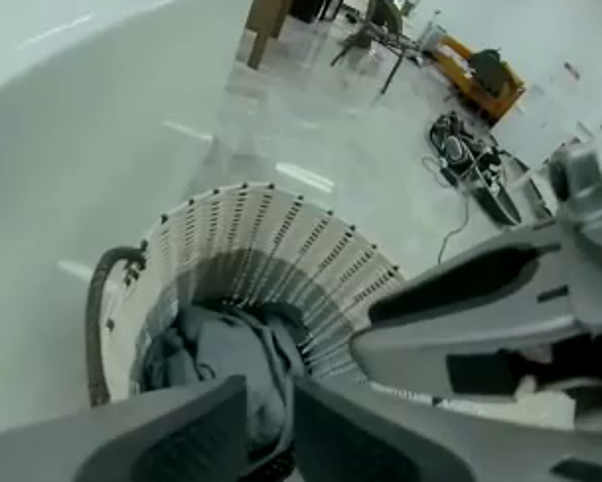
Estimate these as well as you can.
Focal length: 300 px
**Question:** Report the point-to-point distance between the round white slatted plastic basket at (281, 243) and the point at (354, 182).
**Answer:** A string stretched from the round white slatted plastic basket at (281, 243) to the point at (354, 182) would measure 0.830 metres.

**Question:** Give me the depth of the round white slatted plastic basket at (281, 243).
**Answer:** Measured from the camera, the round white slatted plastic basket at (281, 243) is 0.462 metres away.

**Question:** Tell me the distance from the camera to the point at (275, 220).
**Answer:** The camera is separated from the point at (275, 220) by 0.431 metres.

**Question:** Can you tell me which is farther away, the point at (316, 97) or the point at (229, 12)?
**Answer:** Of the point at (316, 97) and the point at (229, 12), the more remote from the camera is the point at (316, 97).

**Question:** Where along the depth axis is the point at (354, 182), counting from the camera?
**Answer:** Along the camera's viewing axis, the point at (354, 182) is 1.214 metres out.

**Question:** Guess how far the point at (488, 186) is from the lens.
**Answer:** From the viewpoint of this photo, the point at (488, 186) is 1.559 metres away.

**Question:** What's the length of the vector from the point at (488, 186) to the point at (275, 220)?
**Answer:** The distance separating the point at (488, 186) and the point at (275, 220) is roughly 1.609 metres.

